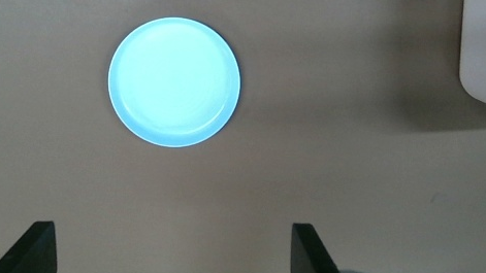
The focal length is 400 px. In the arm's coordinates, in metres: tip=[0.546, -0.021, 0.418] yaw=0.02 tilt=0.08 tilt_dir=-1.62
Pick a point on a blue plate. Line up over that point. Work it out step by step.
Blue plate: pixel (175, 80)
Going straight down, the gripper lands at: (192, 88)
Offset right in the picture ≈ -0.024 m
Offset up in the picture ≈ 0.011 m
Picture right, in the arm's axes = (cos(yaw), sin(yaw)) = (cos(0.02), sin(0.02)) = (1.000, 0.020)
Picture up, in the arm's axes = (-sin(yaw), cos(yaw)) = (-0.020, 1.000)
Move = offset right * picture right + offset up * picture up = -0.024 * (1.000, 0.020) + 0.011 * (-0.020, 1.000) = (-0.024, 0.011) m
New position = tip + move = (0.546, -0.021) + (-0.024, 0.011) = (0.522, -0.010) m
Distance to move = sqrt((-0.024)^2 + 0.011^2) = 0.026 m
Lined up before the move (within 0.02 m)? 0.026 >= 0.02, so no
